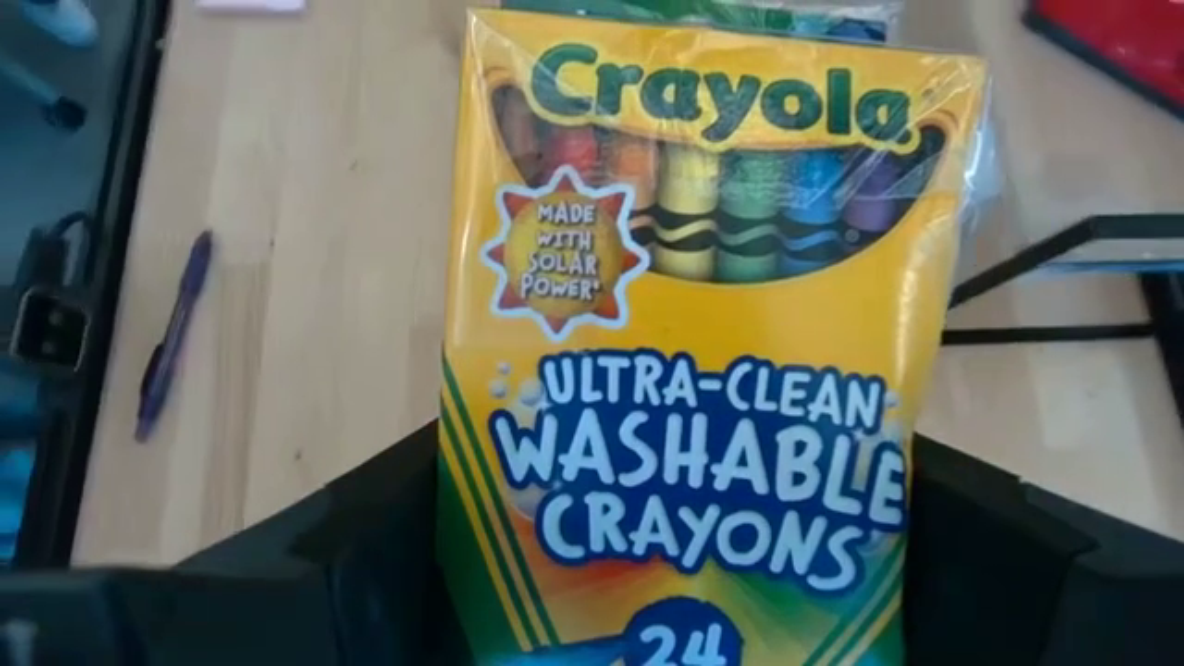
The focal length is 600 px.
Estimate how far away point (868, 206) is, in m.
0.079
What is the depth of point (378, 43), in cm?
44.8
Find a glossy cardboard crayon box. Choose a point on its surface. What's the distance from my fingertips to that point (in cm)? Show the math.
Where the fingertips would meet: pixel (641, 434), depth ≈ 10.9 cm
Glossy cardboard crayon box: pixel (713, 174), depth ≈ 8.0 cm
Forward = object depth − fingertip depth = 8.0 − 10.9 = -2.9 cm
Right of the fingertips ≈ 0.7 cm
Down from the fingertips ≈ -3.9 cm
Total distance = √(forward² + right² + down²) = √((-2.9)² + 0.7² + (-3.9)²) = 4.9 cm
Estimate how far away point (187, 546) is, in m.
0.353
